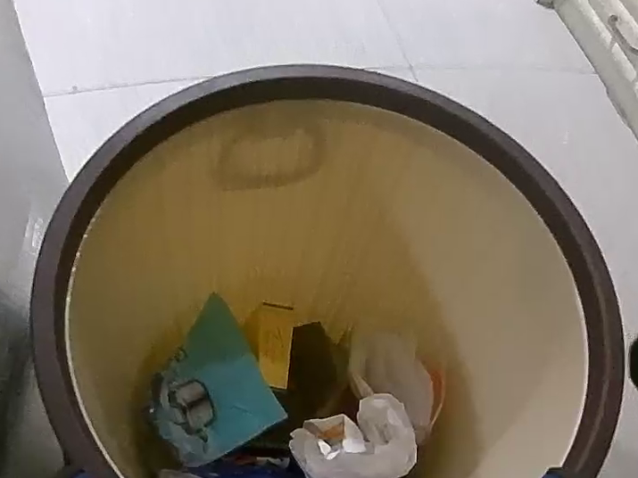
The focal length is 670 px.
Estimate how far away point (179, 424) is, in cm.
40.1
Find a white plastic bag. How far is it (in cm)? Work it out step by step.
Pixel: (343, 455)
Opposite edges: (303, 471), (411, 425)
Span in pixels = √((411 - 303)² + (471 - 425)²) = 117 px
True span ≈ 7.0 cm
Depth = focal length · true span / span in pixels = 670 · 7.0 / 117 = 40.1 cm
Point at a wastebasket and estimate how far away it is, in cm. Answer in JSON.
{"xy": [349, 197], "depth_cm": 38.7}
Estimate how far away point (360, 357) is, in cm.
44.7
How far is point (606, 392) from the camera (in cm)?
26.7
